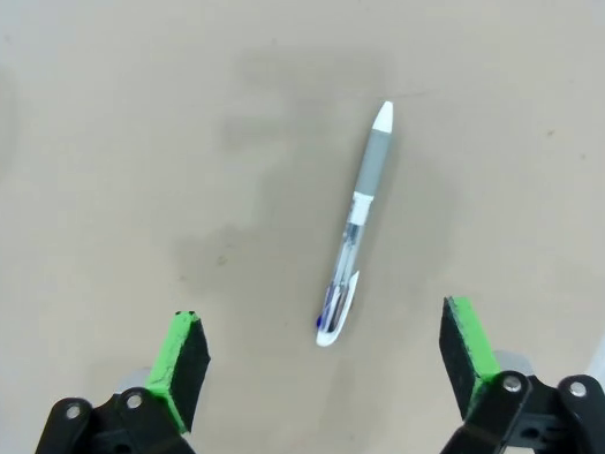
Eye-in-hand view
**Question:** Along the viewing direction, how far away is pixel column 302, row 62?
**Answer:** roughly 20.7 cm

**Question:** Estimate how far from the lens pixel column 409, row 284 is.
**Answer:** roughly 24.7 cm

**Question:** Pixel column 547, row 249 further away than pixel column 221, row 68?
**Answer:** yes

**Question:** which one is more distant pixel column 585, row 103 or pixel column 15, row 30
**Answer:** pixel column 585, row 103

